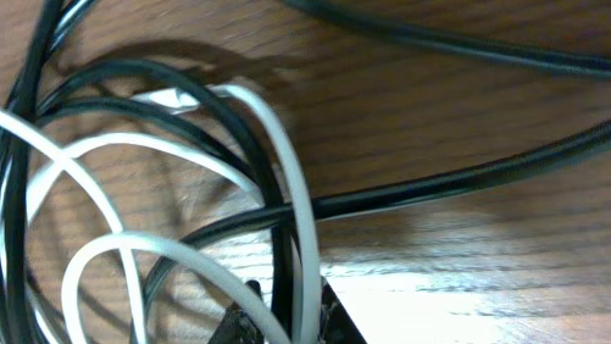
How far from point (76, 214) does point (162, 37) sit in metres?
0.065

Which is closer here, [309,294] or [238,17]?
[309,294]

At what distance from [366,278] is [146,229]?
6.8 cm

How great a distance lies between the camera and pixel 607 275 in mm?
99

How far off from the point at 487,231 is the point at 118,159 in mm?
105

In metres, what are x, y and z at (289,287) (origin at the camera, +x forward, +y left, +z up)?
(0.095, 0.004, -0.028)

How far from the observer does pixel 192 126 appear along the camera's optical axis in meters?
0.107

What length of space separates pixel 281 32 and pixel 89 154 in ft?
0.232

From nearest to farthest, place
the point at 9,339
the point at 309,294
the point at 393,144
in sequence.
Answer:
the point at 309,294 < the point at 393,144 < the point at 9,339

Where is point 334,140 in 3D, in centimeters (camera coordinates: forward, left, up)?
(10.4, -0.7, 0.8)

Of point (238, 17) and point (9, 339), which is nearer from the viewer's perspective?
point (238, 17)

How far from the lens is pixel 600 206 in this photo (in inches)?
3.78

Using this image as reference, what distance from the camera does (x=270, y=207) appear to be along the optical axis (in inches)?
3.93

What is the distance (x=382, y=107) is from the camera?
0.100m

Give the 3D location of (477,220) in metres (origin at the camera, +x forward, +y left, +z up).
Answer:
(0.102, -0.043, -0.012)

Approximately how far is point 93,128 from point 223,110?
46mm

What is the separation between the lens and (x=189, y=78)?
0.342 feet

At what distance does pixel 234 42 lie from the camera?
0.340 ft

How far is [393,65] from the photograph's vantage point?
3.84 inches

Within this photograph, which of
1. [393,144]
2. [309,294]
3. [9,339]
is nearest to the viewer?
[309,294]

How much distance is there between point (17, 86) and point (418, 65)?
11.7 centimetres

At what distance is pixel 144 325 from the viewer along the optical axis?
12.4 cm
